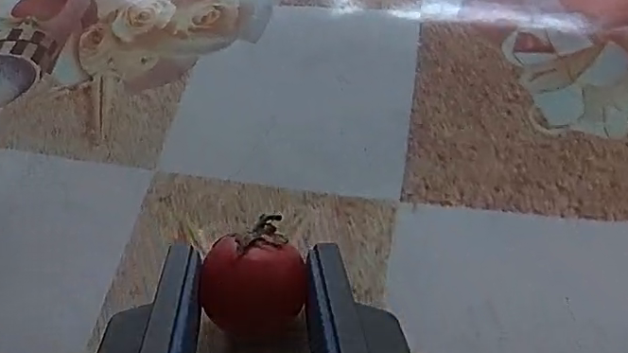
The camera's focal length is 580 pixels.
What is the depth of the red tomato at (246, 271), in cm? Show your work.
Actual span ≈ 2.3 cm
Edge pixels: (227, 236), (280, 333)
Span in the image = √((280 − 227)² + (333 − 236)²) = 111 px
Distance from the camera = focal length × actual span / span in the image = 580 × 2.3 / 111 = 12.0 cm
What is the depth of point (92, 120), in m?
0.18
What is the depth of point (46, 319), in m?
0.14
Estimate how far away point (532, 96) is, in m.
0.15
